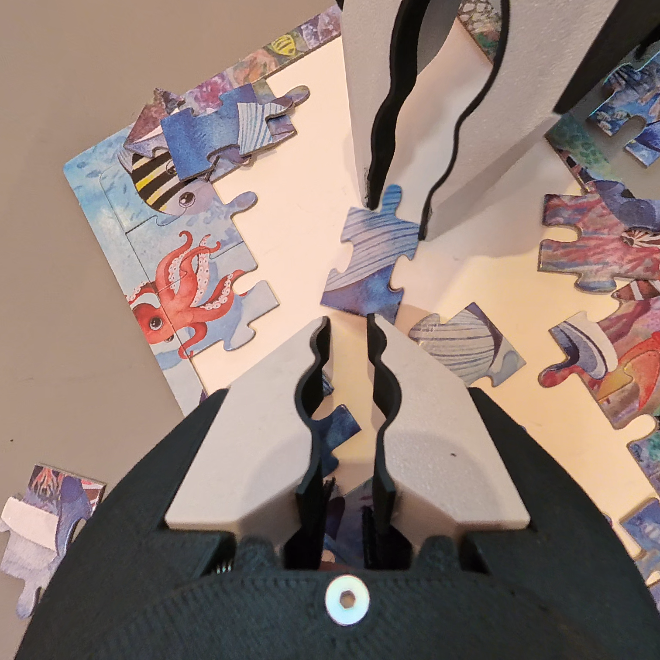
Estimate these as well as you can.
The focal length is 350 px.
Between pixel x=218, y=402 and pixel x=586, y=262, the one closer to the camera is pixel x=218, y=402.
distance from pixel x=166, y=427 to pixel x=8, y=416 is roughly eight centimetres
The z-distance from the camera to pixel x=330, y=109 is eighteen centimetres.
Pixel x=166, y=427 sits sixteen centimetres from the camera.
